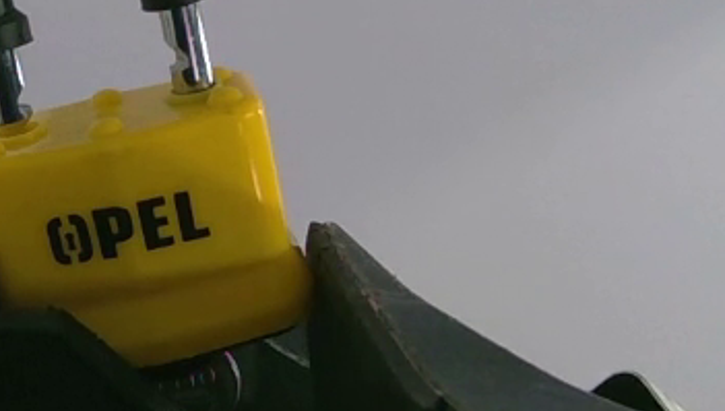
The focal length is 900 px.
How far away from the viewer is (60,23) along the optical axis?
0.738 m

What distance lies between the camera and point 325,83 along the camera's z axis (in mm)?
763

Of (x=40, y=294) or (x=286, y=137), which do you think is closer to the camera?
(x=40, y=294)

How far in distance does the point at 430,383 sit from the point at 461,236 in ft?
2.341

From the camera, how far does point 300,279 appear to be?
131 millimetres

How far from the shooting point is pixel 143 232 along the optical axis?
0.122 metres

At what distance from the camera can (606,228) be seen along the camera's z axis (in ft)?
2.627

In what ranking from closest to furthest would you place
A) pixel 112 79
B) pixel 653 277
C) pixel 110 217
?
pixel 110 217, pixel 112 79, pixel 653 277

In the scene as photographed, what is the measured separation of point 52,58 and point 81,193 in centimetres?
67.6

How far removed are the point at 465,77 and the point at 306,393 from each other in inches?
23.97

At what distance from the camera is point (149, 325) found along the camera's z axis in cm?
12.7

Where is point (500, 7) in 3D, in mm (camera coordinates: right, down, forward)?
(111, -165, 763)

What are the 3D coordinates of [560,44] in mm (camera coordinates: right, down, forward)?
(159, -134, 772)

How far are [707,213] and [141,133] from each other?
0.753 meters

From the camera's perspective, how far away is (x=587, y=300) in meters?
0.810

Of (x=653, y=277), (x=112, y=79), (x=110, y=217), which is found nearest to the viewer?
(x=110, y=217)

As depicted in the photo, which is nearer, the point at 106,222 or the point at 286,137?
the point at 106,222

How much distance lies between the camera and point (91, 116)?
0.412ft

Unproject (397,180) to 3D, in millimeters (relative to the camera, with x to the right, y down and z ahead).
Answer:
(27, -22, 780)

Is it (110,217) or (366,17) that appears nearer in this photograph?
(110,217)

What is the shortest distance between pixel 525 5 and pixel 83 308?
0.687 m

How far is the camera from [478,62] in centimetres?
77.0

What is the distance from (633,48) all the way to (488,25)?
11.7 cm
